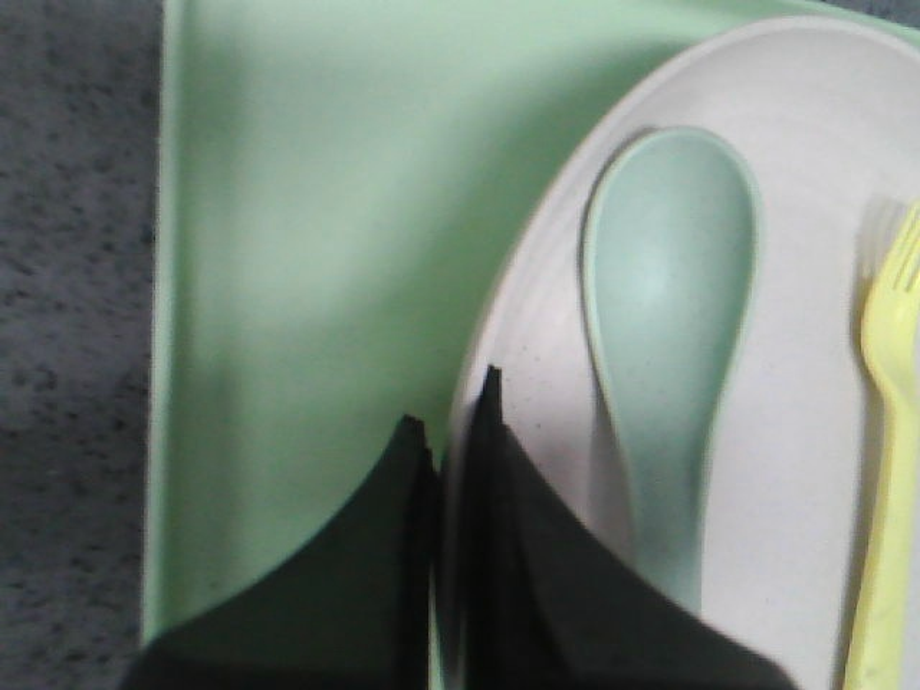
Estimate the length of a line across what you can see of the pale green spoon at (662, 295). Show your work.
Actual span ≈ 9.5 cm
Endpoints: (629, 508), (688, 129)
Span in the image = √((688 − 629)² + (508 − 129)²) = 384 px
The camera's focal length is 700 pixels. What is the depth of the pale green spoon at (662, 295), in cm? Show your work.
Depth = focal length × actual span / span in the image = 700 × 9.5 / 384 = 17.3 cm
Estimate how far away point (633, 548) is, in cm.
17.4
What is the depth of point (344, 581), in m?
0.071
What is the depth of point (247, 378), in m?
0.147
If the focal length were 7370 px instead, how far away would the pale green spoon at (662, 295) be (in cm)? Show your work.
Depth = focal length × actual span / span in the image = 7370 × 9.5 / 384 = 182.3 cm
